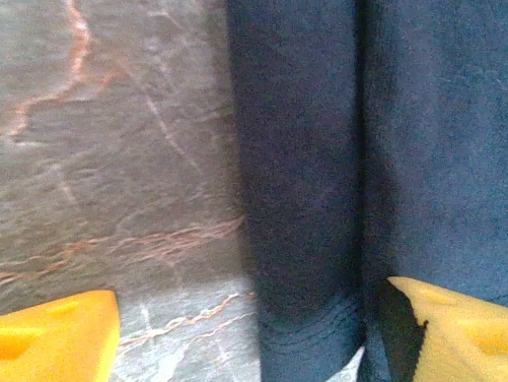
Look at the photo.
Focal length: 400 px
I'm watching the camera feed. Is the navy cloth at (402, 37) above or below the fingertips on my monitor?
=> above
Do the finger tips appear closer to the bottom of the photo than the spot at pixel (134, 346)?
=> no
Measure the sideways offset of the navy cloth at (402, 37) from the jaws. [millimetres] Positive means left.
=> -30
